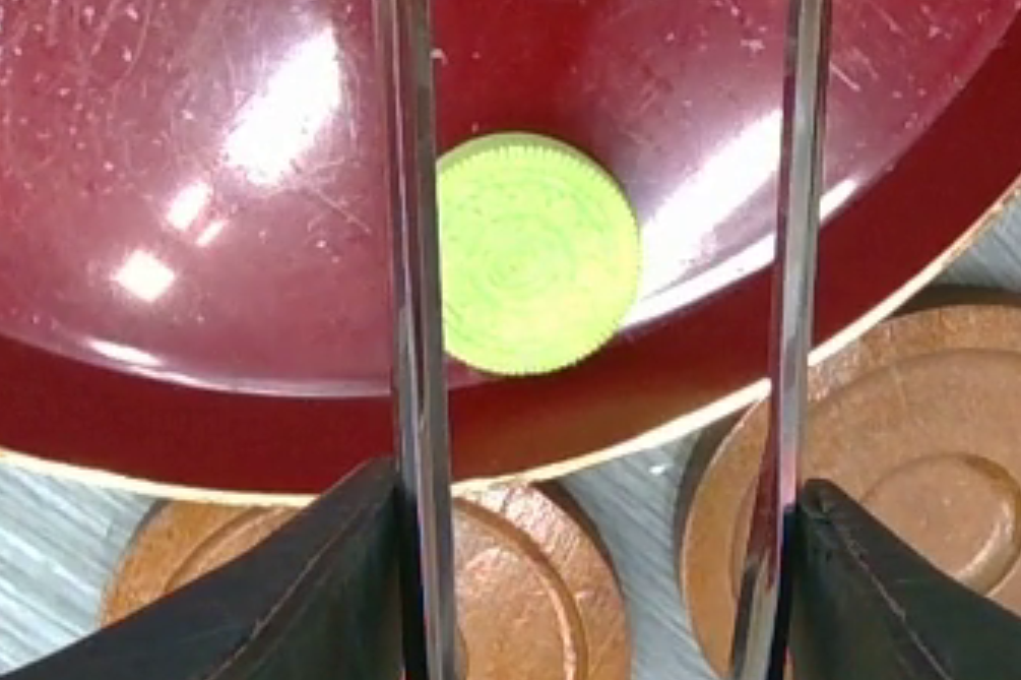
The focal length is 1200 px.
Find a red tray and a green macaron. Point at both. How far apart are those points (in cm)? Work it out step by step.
Red tray: at (13, 132), depth: about 20.4 cm
Green macaron: at (534, 224), depth: about 21.2 cm
Difference in the image plane: about 9.0 cm
Depth difference = 21.2 - 20.4 = 0.8 cm
Total distance = sqrt(difference in the image plane^2 + depth difference^2) = sqrt(9.0^2 + 0.8^2) = 9.0 cm
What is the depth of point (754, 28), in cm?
21.1
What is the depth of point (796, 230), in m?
0.157
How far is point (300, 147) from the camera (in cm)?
21.0
